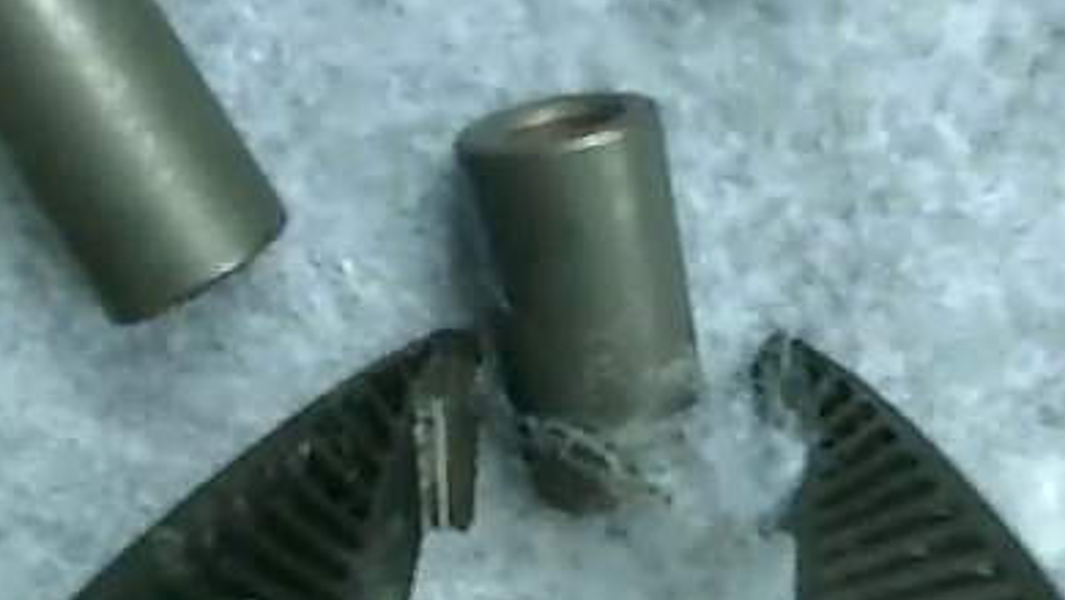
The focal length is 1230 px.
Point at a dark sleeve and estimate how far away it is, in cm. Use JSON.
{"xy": [584, 258], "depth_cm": 9.9}
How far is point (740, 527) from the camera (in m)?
0.12
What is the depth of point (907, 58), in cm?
11.2
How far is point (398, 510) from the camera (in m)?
0.10
